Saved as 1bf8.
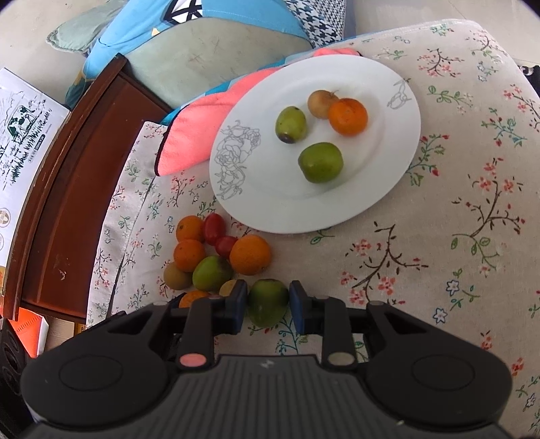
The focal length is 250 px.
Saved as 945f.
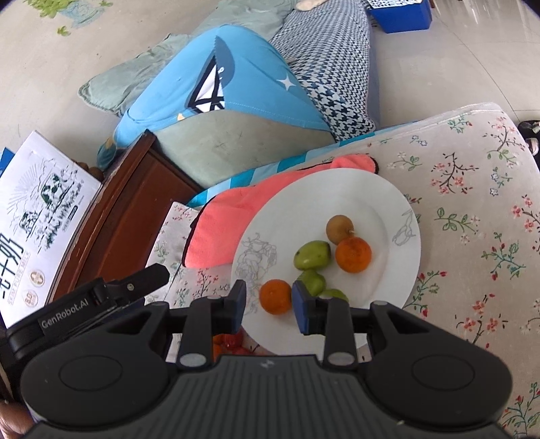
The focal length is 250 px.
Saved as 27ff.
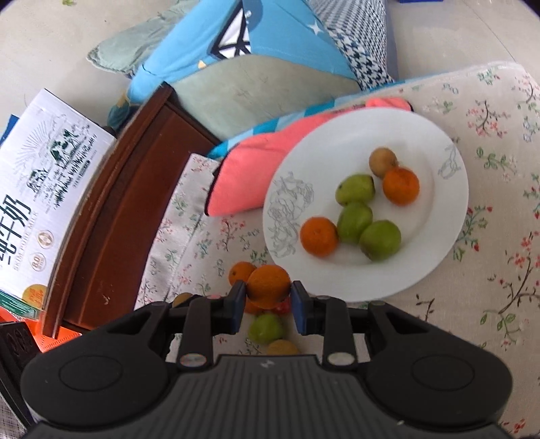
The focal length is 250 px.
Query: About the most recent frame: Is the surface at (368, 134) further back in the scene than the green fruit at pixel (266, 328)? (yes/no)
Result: yes
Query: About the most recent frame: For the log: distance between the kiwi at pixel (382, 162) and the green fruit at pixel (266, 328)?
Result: 17 cm
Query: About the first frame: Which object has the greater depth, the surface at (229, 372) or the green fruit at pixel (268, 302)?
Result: the green fruit at pixel (268, 302)
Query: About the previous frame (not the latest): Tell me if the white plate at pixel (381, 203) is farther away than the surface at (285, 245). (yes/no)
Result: no
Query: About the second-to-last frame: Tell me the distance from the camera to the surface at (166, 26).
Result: 84 cm
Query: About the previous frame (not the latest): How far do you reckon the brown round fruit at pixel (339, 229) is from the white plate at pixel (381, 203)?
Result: 5 cm
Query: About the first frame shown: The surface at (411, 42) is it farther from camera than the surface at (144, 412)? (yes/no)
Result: yes
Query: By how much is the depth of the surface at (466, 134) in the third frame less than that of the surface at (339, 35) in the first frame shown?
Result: 19 cm
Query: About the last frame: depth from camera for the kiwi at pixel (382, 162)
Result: 19 cm
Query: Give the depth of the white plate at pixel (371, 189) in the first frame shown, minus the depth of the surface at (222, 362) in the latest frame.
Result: 10 cm
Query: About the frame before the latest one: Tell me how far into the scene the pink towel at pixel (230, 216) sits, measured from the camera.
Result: 35 cm
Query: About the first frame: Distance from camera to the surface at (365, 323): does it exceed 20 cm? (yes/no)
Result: no
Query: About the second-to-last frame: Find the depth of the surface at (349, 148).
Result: 32 cm
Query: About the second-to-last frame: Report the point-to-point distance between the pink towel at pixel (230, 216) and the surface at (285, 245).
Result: 11 cm
